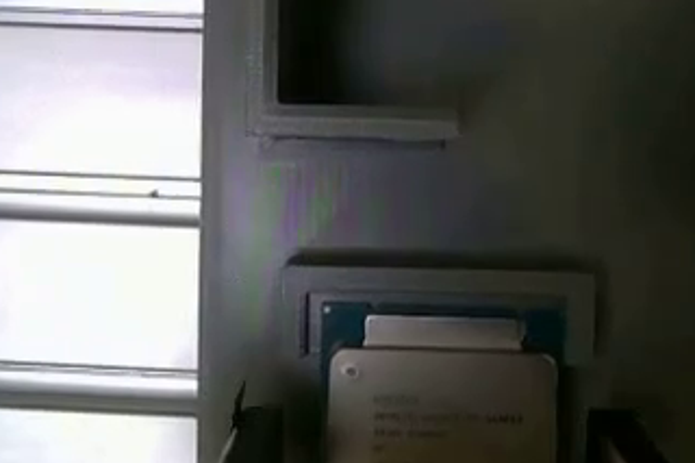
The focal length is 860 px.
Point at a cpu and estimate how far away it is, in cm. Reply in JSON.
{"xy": [439, 446], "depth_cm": 15.6}
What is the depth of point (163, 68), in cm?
17.4
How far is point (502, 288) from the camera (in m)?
0.157
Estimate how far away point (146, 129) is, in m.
0.175
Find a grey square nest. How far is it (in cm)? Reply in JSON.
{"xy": [446, 294], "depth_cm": 15.7}
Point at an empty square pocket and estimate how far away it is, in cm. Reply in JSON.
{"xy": [361, 11], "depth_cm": 16.7}
